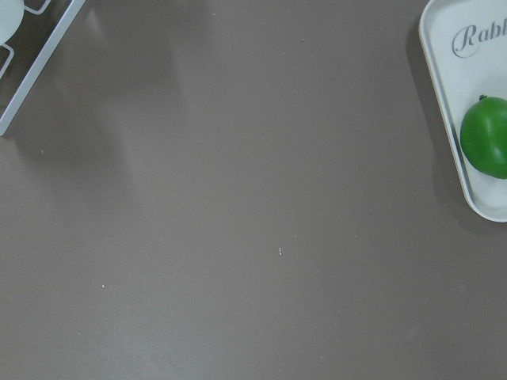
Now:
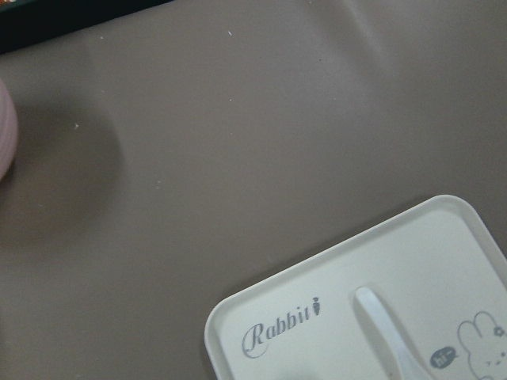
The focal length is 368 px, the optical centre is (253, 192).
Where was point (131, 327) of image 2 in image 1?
[337, 15]
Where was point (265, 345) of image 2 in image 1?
[476, 47]
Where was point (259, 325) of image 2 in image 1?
[472, 27]
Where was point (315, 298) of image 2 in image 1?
out of view
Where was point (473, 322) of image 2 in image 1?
out of view
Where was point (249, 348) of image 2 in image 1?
[459, 48]
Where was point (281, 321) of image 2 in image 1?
[496, 26]
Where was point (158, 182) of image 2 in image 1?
out of view
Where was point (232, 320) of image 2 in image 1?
[444, 18]
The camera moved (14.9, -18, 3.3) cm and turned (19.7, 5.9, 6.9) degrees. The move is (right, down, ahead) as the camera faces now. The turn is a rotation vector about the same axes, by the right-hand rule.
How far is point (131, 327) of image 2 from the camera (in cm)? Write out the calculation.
Same point in image 1: (337, 15)
Lens distortion: small
With the camera's turn undone = (337, 15) rotated by (-19.7, -5.9, -6.9) degrees = (279, 149)
Shift in y = 149 - 327 = -178 px
Pixels from centre = 149 - 192 = -43 px
Depth = (focal length * move down - pixels from centre * move ahead) / shift = (368 * (-18) - (-43) * 3.3) / (-178) = (-6624 - (-141.9)) / (-178) = -6482.1 / (-178) = 36.4 cm
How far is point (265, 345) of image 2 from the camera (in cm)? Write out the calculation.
Same point in image 1: (476, 47)
Lens distortion: small
With the camera's turn undone = (476, 47) rotated by (-19.7, -5.9, -6.9) degrees = (403, 164)
Shift in y = 164 - 345 = -181 px
Pixels from centre = 164 - 192 = -28 px
Depth = (focal length * move down - pixels from centre * move ahead) / shift = (368 * (-18) - (-28) * 3.3) / (-181) = (-6624 - (-92.4)) / (-181) = -6531.6 / (-181) = 36.1 cm
